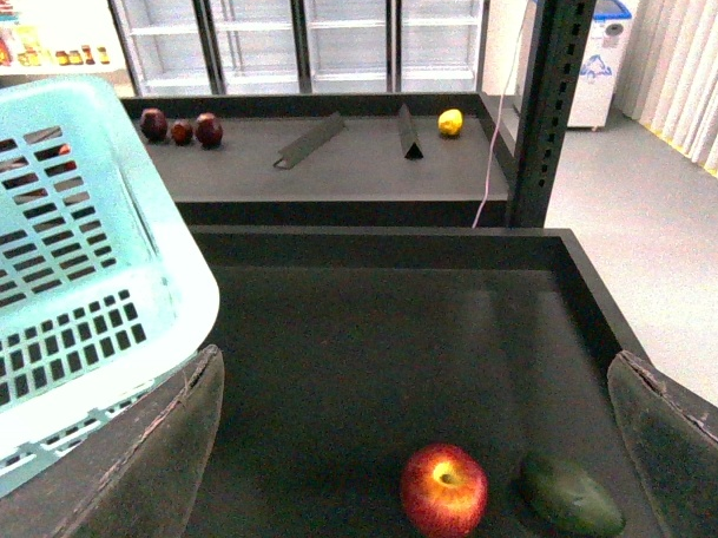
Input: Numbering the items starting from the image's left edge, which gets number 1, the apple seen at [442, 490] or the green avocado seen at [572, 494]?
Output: The apple.
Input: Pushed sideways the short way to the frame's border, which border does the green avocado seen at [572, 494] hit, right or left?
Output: Right.
